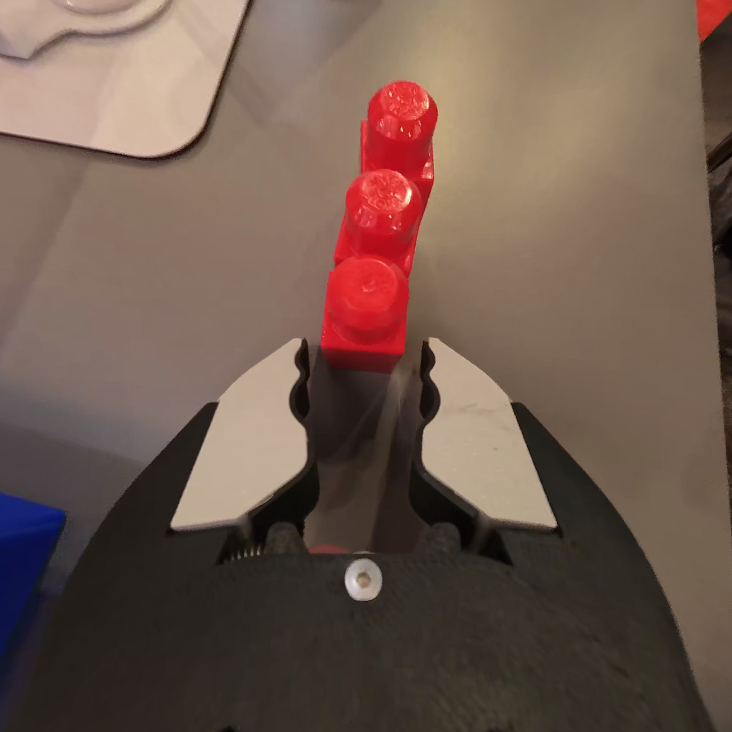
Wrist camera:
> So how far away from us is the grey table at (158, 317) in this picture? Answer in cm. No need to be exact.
Depth: 15cm.
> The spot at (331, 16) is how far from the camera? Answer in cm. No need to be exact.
I'd say 20cm.
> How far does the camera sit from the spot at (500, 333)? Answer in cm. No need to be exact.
Roughly 16cm from the viewpoint.
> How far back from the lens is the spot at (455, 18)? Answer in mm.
Somewhere near 200mm.
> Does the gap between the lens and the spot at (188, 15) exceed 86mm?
Yes
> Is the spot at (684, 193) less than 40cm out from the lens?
Yes
